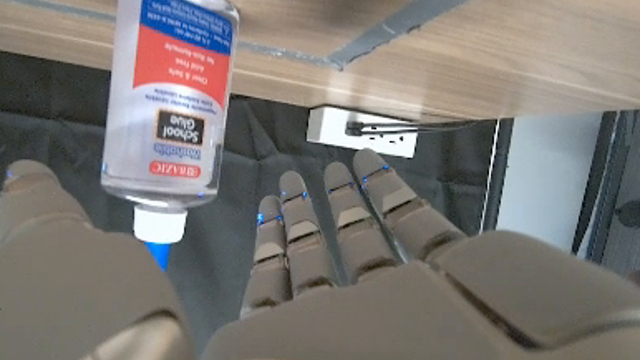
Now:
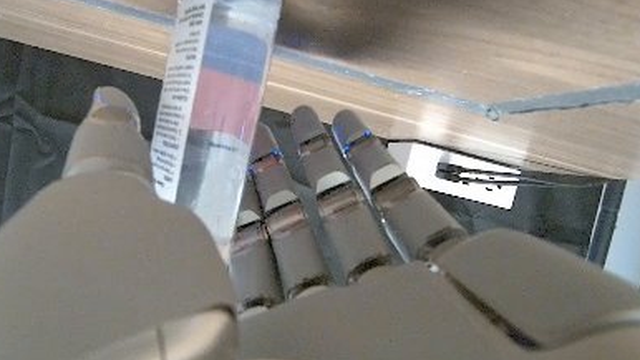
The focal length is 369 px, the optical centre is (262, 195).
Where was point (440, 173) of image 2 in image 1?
[348, 130]
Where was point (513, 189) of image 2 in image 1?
[413, 138]
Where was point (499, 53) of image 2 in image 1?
[288, 13]
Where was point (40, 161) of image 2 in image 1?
out of view
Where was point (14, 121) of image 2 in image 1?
out of view
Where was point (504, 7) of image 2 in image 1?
out of view
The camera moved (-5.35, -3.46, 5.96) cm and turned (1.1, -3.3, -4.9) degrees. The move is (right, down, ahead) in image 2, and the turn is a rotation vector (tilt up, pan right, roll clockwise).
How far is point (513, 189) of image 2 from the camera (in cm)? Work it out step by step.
Match in image 1: (413, 138)
Lens distortion: small
With the camera's turn undone = (413, 138) rotated by (-1.1, 3.3, 4.9) degrees = (442, 158)
Parallax in x = 442 - 513 = -71 px
Pixels from centre = 442 - 262 = 180 px
Depth = (focal length * move right - pixels from centre * move ahead) / parallax = (369 * (-5.35) - 180 * 5.96) / (-71) = (-1974.15 - 1072.8) / (-71) = -3046.95 / (-71) = 42.9 cm
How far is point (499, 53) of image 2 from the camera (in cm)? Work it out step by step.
Match in image 1: (288, 13)
Lens distortion: small, but non-square pixels can throw off triangulation
Depth by eye ~ 13.3 cm
